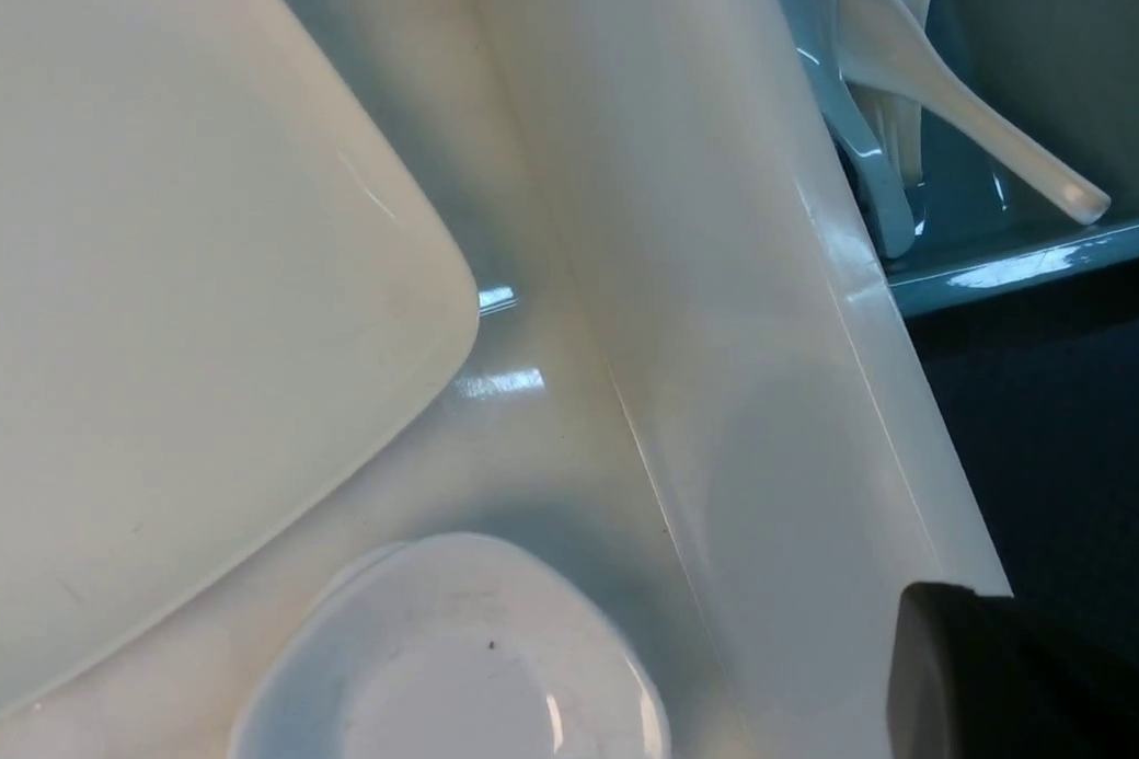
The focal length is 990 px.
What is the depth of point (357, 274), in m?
0.356
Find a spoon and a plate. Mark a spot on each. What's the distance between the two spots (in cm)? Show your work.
Spoon: pixel (888, 60), depth ~ 41.4 cm
Plate: pixel (455, 677), depth ~ 33.6 cm
Gap in the image plane ~ 29.1 cm
Depth gap = 41.4 - 33.6 = 7.8 cm
Straight-line distance = sqrt(gap in the image plane**2 + depth gap**2) = sqrt(29.1**2 + 7.8**2) = 30.1 cm
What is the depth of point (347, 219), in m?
0.358
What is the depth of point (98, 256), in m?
0.332
